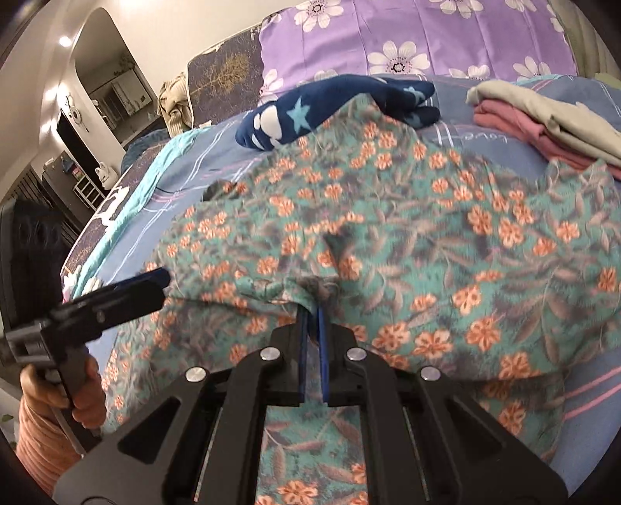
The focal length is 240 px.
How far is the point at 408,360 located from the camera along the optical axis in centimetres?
11.4

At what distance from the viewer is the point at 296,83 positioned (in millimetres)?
800

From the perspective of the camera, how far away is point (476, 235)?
0.459 ft

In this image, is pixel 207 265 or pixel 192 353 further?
pixel 207 265

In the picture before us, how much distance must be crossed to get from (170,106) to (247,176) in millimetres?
1257

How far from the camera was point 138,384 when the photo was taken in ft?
0.53

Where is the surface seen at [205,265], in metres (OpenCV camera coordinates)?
(-0.107, 0.013, 0.228)

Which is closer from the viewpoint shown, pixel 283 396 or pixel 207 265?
pixel 283 396

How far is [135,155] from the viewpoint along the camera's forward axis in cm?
93.4

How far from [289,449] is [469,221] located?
0.637 ft

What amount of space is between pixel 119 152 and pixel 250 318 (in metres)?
3.23

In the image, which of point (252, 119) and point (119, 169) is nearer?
point (252, 119)

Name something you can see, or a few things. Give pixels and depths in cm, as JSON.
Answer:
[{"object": "bed", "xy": [485, 136], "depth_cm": 20.5}, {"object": "floral garment", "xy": [426, 249], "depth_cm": 15.1}]

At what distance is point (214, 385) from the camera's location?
0.221 ft

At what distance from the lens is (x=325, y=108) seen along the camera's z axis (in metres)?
0.27

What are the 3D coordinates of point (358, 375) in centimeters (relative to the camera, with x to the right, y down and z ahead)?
(1.7, 4.3, 7.4)

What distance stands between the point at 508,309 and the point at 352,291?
4.03 inches

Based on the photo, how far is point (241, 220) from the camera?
0.832 feet
